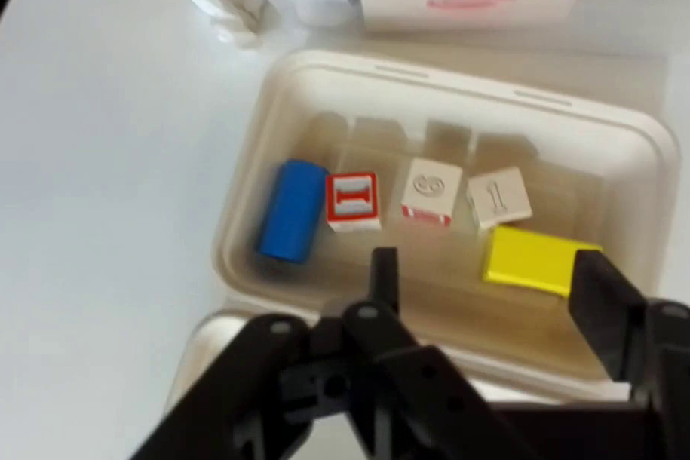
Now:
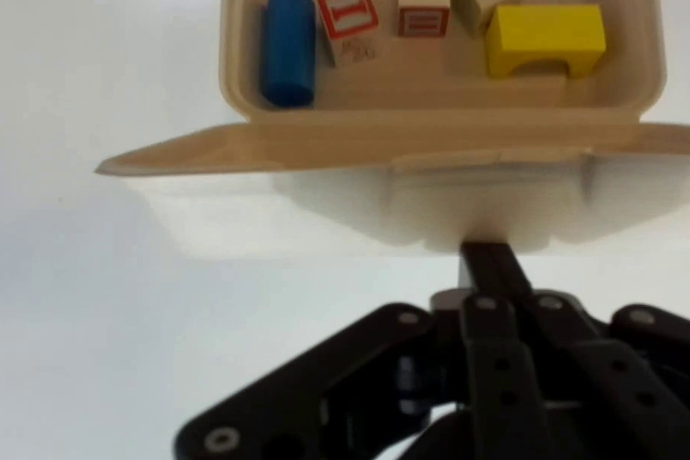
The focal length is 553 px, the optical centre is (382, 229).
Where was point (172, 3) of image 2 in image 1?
[222, 73]
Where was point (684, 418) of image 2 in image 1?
on the gripper
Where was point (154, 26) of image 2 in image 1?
[203, 92]
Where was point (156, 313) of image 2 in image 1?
[147, 362]
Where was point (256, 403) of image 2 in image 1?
on the gripper
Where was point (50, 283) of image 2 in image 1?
[67, 314]
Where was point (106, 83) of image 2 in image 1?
[151, 139]
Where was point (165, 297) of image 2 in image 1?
[158, 349]
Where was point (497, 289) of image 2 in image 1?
on the gripper
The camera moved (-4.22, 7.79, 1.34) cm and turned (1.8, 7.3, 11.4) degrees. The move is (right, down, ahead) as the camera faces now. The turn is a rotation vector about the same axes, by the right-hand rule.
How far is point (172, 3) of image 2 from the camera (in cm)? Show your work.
In image 1: (222, 73)
Lens distortion: small
Without the rotation = (222, 73) rotated by (-1.8, -7.3, -11.4) degrees = (116, 127)
Parallax in y = 127 - 3 = 124 px
Pixels from centre = 127 - 229 = -102 px
Depth = (focal length × move down - pixels from centre × move ahead) / parallax = (553 × 7.79 - (-102) × 1.34) / 124 = (4307.87 - (-136.68)) / 124 = 4444.55 / 124 = 35.8 cm
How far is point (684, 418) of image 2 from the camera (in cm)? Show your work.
In image 1: it moves with the camera, so can't triangulate
Depth by eye ≈ 8.2 cm
